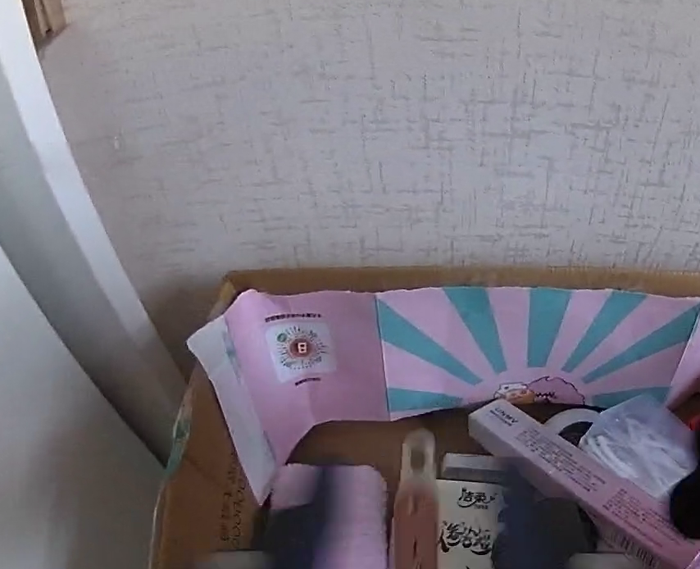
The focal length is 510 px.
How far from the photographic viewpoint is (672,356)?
0.216 meters

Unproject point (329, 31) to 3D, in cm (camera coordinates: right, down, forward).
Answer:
(-1.0, -9.2, 16.7)

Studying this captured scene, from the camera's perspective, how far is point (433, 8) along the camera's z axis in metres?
0.161

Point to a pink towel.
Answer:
(346, 546)

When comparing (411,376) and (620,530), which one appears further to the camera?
(411,376)

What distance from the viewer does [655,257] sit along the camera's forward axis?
0.685 feet

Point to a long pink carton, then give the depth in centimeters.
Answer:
(592, 489), 18.8 centimeters

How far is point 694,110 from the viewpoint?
16.9 centimetres

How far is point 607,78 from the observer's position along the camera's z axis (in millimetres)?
170

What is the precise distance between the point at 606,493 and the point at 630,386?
0.236 ft

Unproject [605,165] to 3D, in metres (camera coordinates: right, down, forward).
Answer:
(0.106, -0.055, 0.191)

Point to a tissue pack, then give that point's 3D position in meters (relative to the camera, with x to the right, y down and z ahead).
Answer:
(469, 546), at (0.052, 0.117, 0.200)

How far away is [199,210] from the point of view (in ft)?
0.701

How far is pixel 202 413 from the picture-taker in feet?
0.617

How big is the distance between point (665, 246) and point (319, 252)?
0.533 ft

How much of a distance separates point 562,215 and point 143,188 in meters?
0.183

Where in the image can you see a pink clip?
[415, 546]

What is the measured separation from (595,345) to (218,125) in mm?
197

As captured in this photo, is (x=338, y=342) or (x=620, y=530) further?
(x=338, y=342)

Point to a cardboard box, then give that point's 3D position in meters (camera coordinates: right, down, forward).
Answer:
[190, 464], at (-0.060, 0.063, 0.169)

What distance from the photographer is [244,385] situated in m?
0.220
